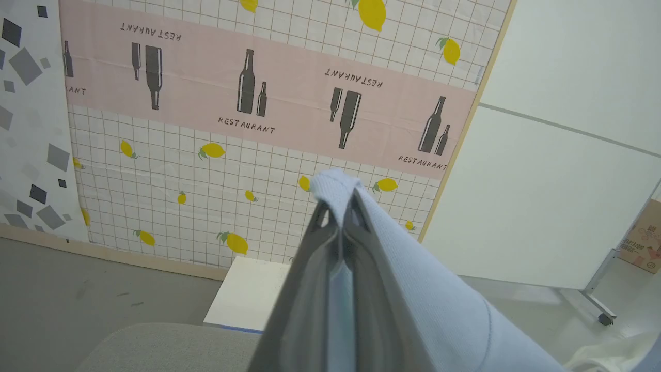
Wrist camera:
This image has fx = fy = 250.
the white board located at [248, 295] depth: 32.3 inches
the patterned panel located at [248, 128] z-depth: 30.7 inches
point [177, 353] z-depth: 16.7 inches
